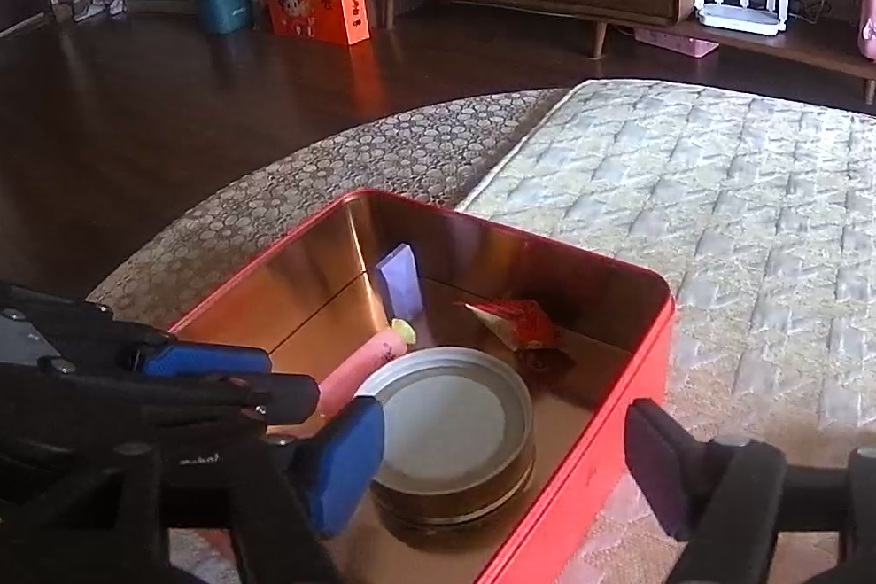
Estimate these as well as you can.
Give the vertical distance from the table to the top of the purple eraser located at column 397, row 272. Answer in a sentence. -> The top of the purple eraser located at column 397, row 272 is 1.8in above the table.
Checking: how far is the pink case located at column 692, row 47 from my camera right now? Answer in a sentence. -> Looking through the camera, the pink case located at column 692, row 47 is about 71.9in away.
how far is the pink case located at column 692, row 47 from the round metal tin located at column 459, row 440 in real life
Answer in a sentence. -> The round metal tin located at column 459, row 440 and the pink case located at column 692, row 47 sit about 71.1in from each other.
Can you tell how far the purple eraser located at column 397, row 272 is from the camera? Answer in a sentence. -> Measured from the camera, the purple eraser located at column 397, row 272 is 12.8in away.
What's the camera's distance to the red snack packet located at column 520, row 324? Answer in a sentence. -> The estimated depth of the red snack packet located at column 520, row 324 from the camera is 12.0in.
